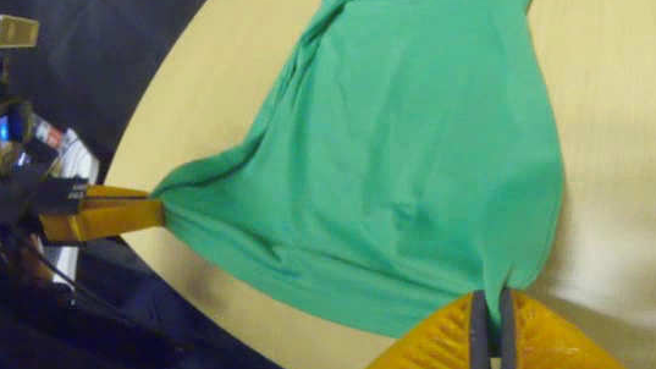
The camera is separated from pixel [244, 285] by 326 millimeters.
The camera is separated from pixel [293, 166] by 325 millimeters.
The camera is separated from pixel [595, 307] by 159 millimeters.
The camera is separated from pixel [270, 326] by 292 millimeters.
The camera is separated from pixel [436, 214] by 234 millimeters.
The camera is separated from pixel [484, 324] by 116 millimeters.
